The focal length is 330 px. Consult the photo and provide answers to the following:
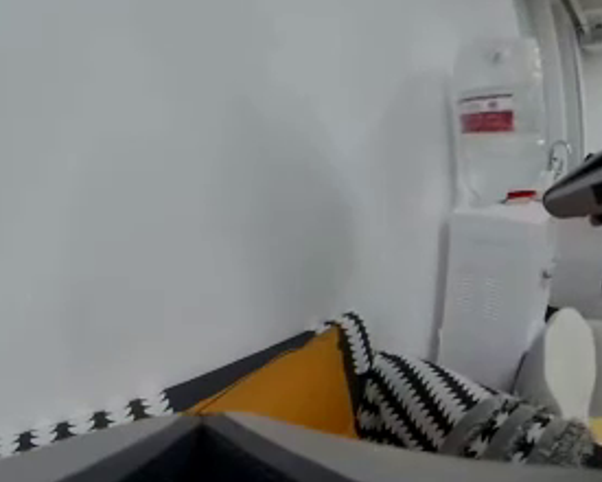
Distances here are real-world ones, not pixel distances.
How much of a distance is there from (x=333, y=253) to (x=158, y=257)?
39.7 centimetres

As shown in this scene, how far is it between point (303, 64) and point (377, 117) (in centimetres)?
24.7

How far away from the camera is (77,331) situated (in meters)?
0.406

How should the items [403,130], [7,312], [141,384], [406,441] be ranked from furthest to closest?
[403,130], [406,441], [141,384], [7,312]

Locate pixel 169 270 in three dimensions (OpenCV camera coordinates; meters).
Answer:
(-0.208, 0.048, 0.500)

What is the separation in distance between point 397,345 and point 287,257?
0.528m

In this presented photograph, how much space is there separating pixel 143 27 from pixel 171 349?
538 millimetres

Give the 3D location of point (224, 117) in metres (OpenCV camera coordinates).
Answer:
(-0.120, -0.212, 0.534)

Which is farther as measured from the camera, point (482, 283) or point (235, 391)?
point (482, 283)

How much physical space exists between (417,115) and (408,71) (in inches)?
4.67

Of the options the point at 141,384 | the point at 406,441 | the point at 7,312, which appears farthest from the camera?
the point at 406,441

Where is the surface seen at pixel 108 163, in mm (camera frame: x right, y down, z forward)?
(-270, -118, 413)

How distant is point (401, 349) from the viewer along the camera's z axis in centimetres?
101.6

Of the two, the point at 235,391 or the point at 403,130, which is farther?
the point at 403,130

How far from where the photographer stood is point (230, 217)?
0.566m

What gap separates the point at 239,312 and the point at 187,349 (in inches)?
4.77

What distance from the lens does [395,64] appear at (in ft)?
2.764

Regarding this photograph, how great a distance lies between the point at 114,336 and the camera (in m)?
0.448

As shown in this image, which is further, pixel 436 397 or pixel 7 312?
pixel 436 397

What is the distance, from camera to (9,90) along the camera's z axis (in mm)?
303

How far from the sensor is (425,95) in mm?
947

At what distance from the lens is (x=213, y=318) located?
568 millimetres

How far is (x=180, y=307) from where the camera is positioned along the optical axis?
1.712ft
